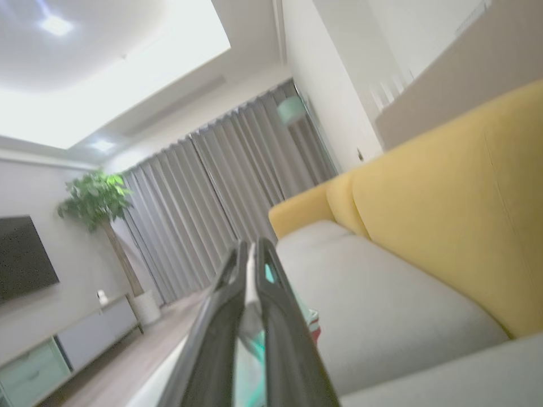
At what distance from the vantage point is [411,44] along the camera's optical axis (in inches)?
58.61

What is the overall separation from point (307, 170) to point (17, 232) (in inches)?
122.82

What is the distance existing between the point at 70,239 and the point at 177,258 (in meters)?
1.389

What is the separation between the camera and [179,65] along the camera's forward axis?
109.41 inches

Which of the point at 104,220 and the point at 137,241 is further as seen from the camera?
the point at 137,241

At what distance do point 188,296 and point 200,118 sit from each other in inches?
96.20

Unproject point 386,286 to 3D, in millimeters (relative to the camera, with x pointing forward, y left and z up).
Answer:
(740, -301, -218)

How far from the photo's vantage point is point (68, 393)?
1.907 m

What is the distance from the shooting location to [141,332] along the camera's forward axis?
9.318ft

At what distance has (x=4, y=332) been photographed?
1786 mm

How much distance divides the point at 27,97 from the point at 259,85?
8.112ft

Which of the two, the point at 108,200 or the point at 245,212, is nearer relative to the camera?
the point at 108,200

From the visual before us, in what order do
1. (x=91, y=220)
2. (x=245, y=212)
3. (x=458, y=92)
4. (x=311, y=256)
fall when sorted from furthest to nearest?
(x=245, y=212) → (x=91, y=220) → (x=311, y=256) → (x=458, y=92)

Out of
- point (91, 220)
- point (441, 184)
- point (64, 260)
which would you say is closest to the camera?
point (441, 184)

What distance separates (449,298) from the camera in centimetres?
59.6

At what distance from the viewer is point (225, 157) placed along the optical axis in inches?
147.83

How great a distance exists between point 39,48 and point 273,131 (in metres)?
2.475

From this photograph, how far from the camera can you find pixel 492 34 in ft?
2.294

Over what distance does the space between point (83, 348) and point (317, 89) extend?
301.1cm

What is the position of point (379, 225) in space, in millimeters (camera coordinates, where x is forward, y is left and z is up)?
(1218, -454, -95)

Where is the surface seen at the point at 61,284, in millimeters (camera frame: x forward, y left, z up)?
(2413, 1981, -762)

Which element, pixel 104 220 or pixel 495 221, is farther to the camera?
pixel 104 220

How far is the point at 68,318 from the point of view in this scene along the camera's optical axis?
91.14 inches
